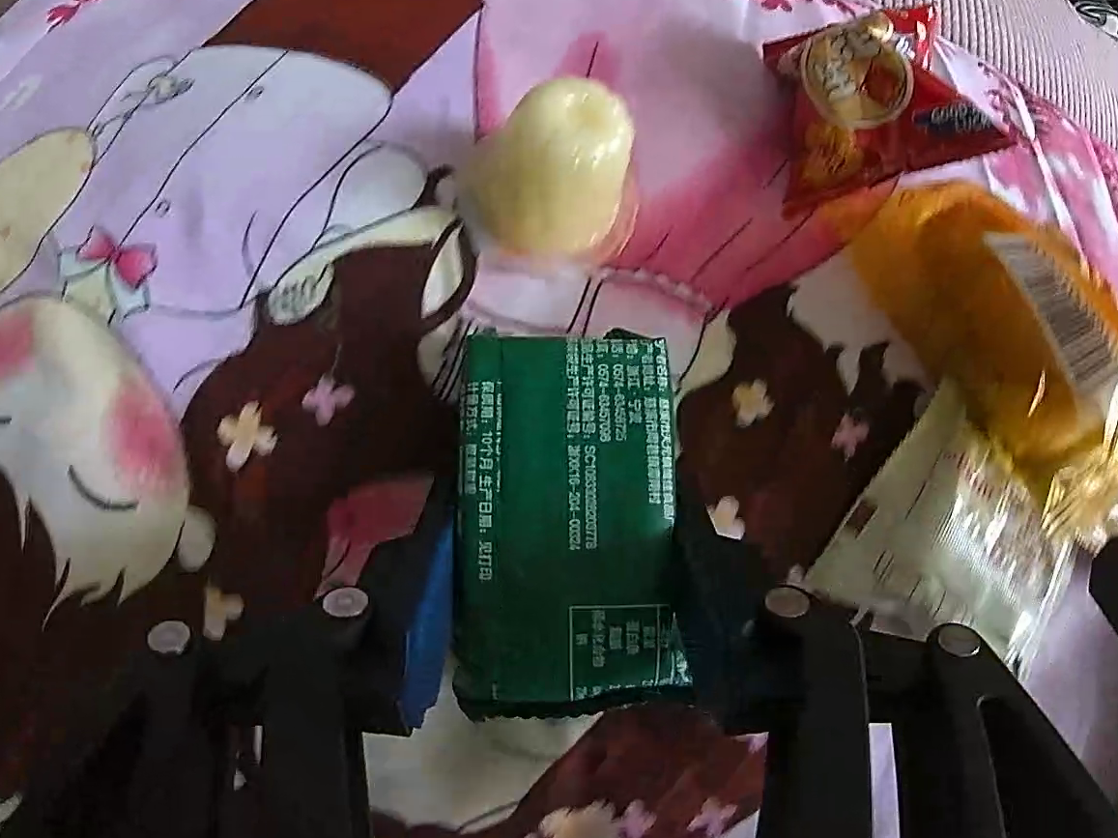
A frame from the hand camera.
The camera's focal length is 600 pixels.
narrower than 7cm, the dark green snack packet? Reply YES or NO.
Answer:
YES
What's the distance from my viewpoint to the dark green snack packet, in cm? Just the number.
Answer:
9.3
